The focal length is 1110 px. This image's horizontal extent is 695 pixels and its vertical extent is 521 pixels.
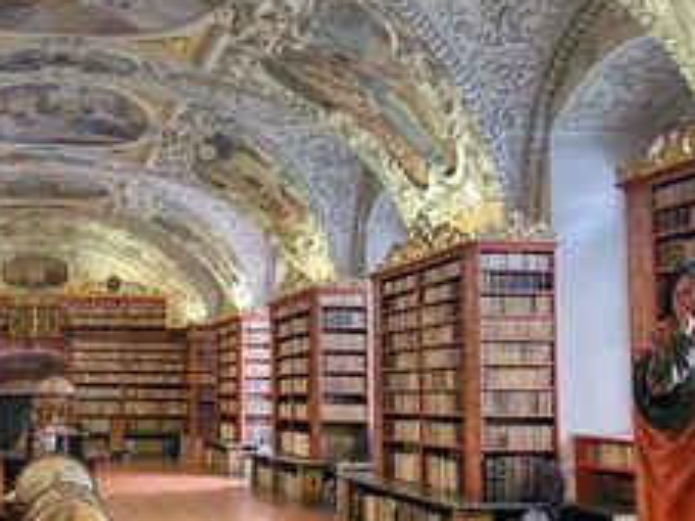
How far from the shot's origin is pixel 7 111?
1616cm

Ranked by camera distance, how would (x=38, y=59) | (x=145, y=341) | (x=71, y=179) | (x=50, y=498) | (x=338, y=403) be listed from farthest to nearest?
(x=145, y=341), (x=71, y=179), (x=338, y=403), (x=38, y=59), (x=50, y=498)

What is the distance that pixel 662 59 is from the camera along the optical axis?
10.5 meters

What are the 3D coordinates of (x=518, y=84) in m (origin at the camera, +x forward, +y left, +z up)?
(11.12, -1.58, 1.67)

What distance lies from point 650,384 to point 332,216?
12.6m

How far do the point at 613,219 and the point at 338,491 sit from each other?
6031 millimetres

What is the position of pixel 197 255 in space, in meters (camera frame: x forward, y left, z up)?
(25.02, 3.42, 0.11)

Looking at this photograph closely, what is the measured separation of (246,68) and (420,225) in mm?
2756

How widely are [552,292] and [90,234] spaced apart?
18.2 m

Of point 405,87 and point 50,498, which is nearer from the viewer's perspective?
point 50,498

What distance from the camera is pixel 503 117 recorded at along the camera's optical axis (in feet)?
36.8

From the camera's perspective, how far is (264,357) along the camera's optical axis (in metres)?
22.9

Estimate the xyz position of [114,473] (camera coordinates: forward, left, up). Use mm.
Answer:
(21786, 4670, -4293)

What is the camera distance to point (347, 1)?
10883 millimetres

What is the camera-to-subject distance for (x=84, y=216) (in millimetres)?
25009

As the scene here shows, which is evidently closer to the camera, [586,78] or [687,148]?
[687,148]

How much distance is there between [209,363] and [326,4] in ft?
54.6

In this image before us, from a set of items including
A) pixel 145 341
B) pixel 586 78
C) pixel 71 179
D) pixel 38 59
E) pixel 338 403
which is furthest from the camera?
pixel 145 341

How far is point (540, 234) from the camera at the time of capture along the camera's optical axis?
11319 mm

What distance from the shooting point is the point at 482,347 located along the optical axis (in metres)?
11.2

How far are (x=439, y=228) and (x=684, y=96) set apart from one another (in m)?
2.60

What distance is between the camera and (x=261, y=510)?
608 inches

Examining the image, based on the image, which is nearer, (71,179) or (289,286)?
(289,286)
